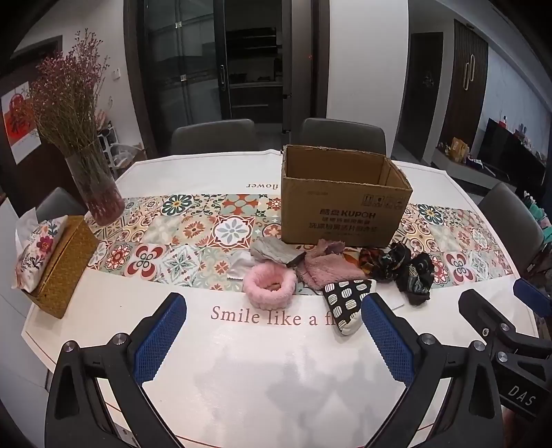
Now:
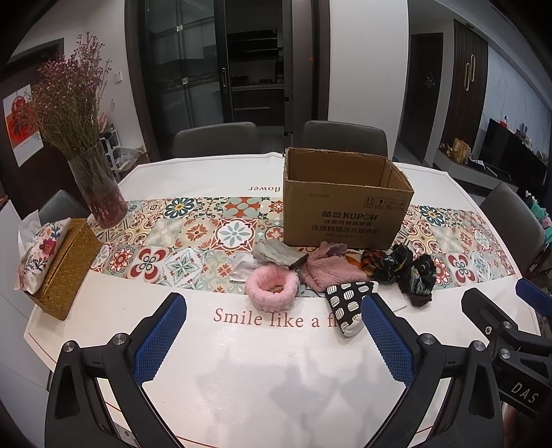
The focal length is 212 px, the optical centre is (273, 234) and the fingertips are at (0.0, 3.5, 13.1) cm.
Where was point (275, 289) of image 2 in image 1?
[273, 287]
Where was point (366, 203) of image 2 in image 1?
[365, 201]
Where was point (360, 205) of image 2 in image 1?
[358, 203]
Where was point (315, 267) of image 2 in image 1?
[313, 265]
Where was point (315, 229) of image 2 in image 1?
[313, 227]
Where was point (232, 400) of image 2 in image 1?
[230, 399]
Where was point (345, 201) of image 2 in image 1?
[343, 198]
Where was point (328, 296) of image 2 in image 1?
[326, 294]
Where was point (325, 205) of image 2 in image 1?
[323, 202]
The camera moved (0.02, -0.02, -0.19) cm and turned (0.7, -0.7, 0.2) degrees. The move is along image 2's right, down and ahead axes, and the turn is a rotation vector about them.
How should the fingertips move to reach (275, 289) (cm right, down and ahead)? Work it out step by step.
Match in image 1: (273, 287)
Lens distortion: small
Corrected for the turn = (273, 287) rotated by (-0.7, 0.7, -0.2) degrees = (276, 290)
Disparity in x = 276 - 275 = 1 px, too small to triangulate
Estimated depth ≈ 35.9 cm
Right of the camera ≈ 0.4 cm
Down from the camera ≈ 9.5 cm
From the fingertips = (right, down, depth) - fingertips = (0.4, 9.5, 35.9) - (0.0, 3.5, 13.1) = (0.4, 6.0, 22.8) cm
Would the fingertips close on that exact spot? no
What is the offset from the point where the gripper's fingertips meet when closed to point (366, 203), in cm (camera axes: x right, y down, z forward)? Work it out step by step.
Match in image 1: (365, 201)
Lens distortion: small
Corrected for the turn = (365, 201) rotated by (-0.7, 0.7, -0.2) degrees = (368, 203)
Disparity in x = 368 - 366 = 2 px, too small to triangulate
Estimated depth ≈ 32.8 cm
Right of the camera ≈ 15.6 cm
Down from the camera ≈ -5.2 cm
From the fingertips = (right, down, depth) - fingertips = (15.6, -5.2, 32.8) - (0.0, 3.5, 13.1) = (15.6, -8.7, 19.7) cm
Would the fingertips close on that exact spot? no
